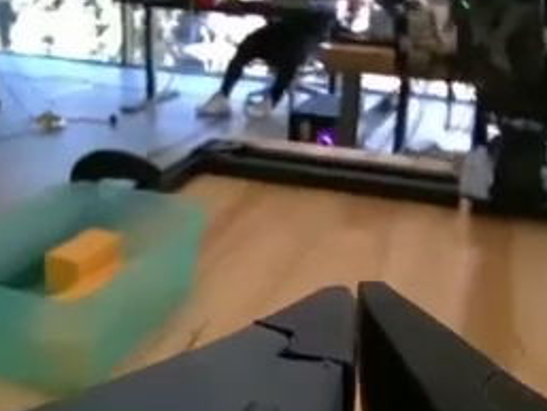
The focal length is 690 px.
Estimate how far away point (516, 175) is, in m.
0.730
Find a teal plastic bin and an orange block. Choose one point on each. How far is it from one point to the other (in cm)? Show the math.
Teal plastic bin: at (43, 343), depth ≈ 36.9 cm
Orange block: at (77, 260), depth ≈ 49.6 cm
Offset in the image plane ≈ 3.8 cm
Depth offset = 49.6 - 36.9 = 12.7 cm
Total distance = √(offset in the image plane² + depth offset²) = √(3.8² + 12.7²) = 13.3 cm
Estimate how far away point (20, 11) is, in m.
4.672
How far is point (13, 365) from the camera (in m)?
0.386
